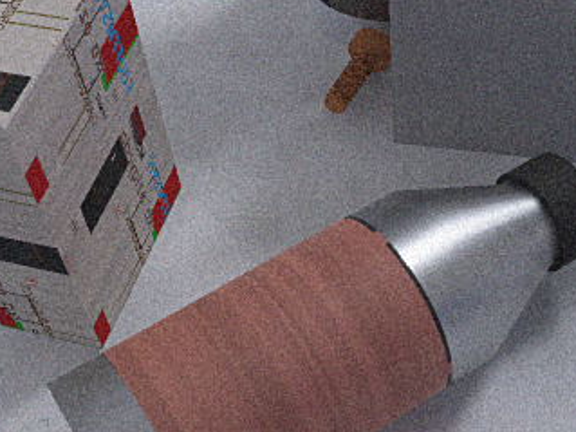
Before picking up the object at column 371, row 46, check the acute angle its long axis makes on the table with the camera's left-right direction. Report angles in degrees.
62 deg.
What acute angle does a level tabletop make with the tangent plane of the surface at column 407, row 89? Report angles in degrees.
90 deg.
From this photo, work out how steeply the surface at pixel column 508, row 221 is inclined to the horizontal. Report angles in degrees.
31 deg.
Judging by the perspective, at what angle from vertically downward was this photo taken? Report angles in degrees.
40 deg.
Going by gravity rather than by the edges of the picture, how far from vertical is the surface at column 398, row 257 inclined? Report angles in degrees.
80 deg.
